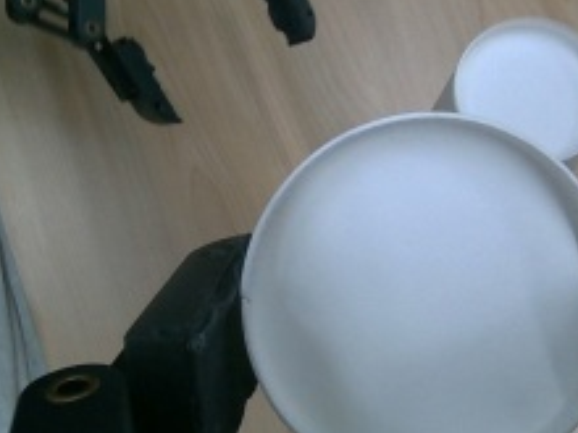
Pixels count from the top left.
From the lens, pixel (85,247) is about 0.38 m away.
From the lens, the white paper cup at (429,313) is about 0.09 m away.
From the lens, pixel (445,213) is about 0.09 m away.
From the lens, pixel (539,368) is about 0.08 m away.
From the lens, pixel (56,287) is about 0.38 m away.
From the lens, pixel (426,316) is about 0.09 m away.
